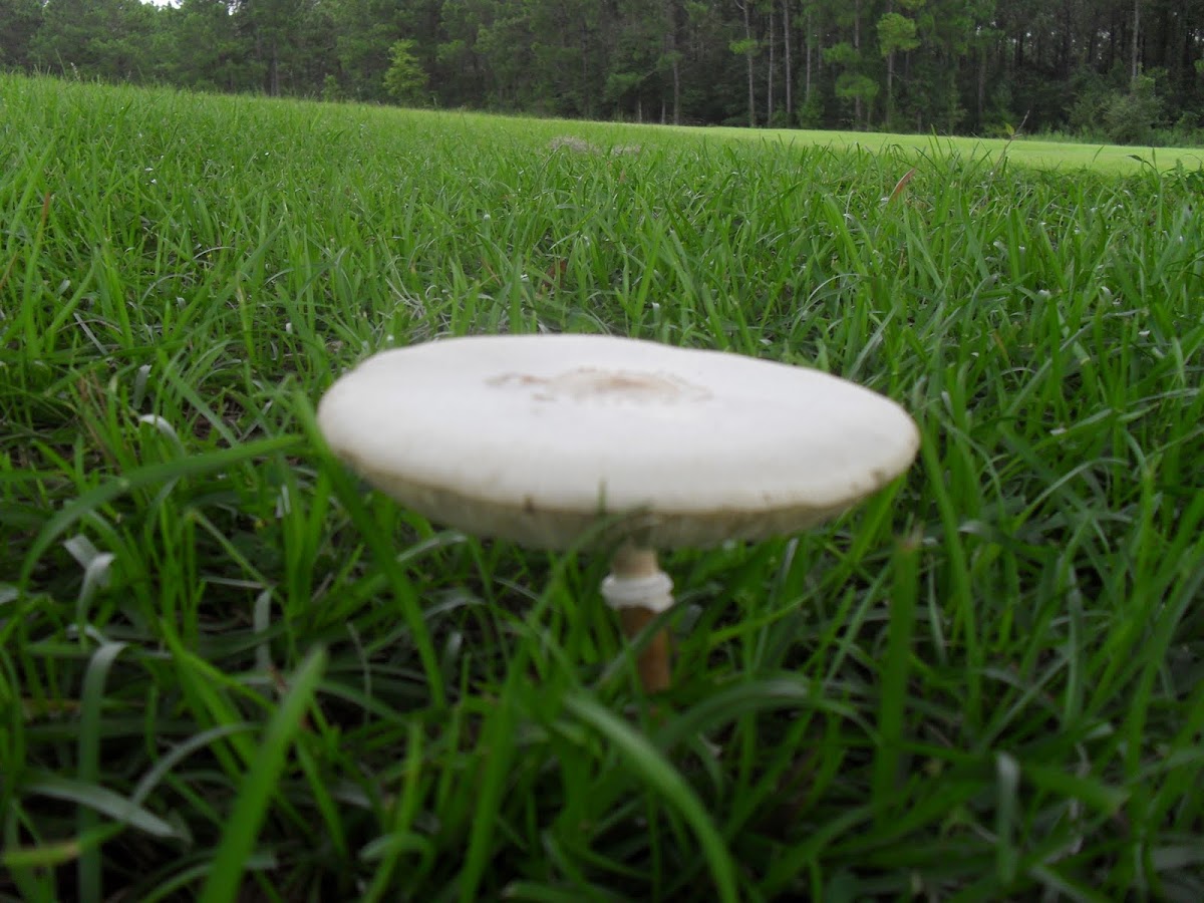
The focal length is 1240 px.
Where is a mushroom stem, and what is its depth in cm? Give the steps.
Location: (642, 608)
Endpoints: (627, 543), (658, 691)
Size in pixels = √((658 − 627)² + (691 − 543)²) = 151 px
True size ≈ 4.3 cm
Distance from the camera = focal length × true size ÷ size in pixels = 1240 × 4.3 ÷ 151 = 35.3 cm
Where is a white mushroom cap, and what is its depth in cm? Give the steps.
Location: (612, 440)
Endpoints: (318, 421), (915, 450)
Size in pixels = √((915 − 318)² + (450 − 421)²) = 598 px
True size ≈ 16.9 cm
Distance from the camera = focal length × true size ÷ size in pixels = 1240 × 16.9 ÷ 598 = 35.0 cm
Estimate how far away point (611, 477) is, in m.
0.35
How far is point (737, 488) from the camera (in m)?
0.35
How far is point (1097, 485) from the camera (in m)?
0.37
